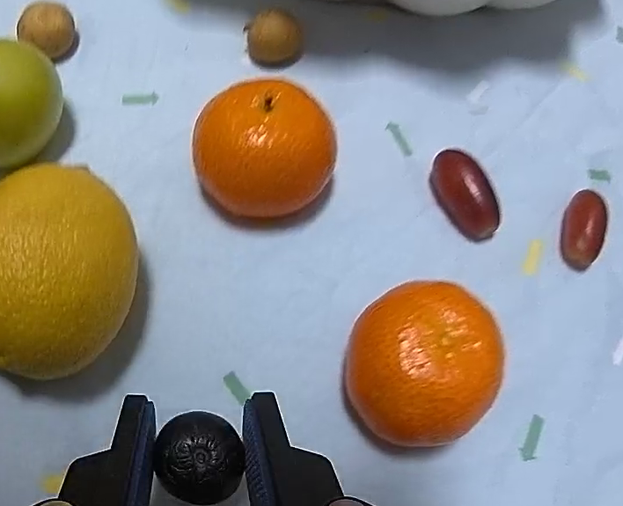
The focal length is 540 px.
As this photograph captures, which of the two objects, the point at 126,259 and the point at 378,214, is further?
the point at 378,214

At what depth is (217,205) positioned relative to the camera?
18.2cm

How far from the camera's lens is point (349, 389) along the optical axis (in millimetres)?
147

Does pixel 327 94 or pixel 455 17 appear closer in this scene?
pixel 327 94

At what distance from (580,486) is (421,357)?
0.083 meters

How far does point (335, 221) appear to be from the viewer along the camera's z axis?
0.185 m

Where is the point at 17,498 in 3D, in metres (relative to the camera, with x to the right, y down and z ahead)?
(-0.083, 0.073, 0.129)

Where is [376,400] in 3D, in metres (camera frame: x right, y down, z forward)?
(0.018, 0.038, 0.136)

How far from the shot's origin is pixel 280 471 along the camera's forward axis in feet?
0.290

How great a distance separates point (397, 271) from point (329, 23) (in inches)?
4.76

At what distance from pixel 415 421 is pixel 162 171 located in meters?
0.120

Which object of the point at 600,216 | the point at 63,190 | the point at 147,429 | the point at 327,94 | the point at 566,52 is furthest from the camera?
the point at 566,52

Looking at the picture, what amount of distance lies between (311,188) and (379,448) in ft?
0.265

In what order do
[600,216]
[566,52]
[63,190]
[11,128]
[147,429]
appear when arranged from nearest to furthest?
[147,429] < [63,190] < [11,128] < [600,216] < [566,52]

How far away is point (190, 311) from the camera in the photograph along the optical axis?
16.4cm

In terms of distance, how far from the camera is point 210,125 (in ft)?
0.532

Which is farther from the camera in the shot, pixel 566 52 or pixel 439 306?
pixel 566 52

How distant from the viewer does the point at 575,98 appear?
226mm

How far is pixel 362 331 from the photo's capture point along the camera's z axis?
0.144m

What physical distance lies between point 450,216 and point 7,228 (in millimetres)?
144

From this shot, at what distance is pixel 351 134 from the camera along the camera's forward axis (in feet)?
0.668

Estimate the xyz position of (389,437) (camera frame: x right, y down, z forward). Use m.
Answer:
(0.022, 0.049, 0.140)

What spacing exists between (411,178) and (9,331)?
0.144m
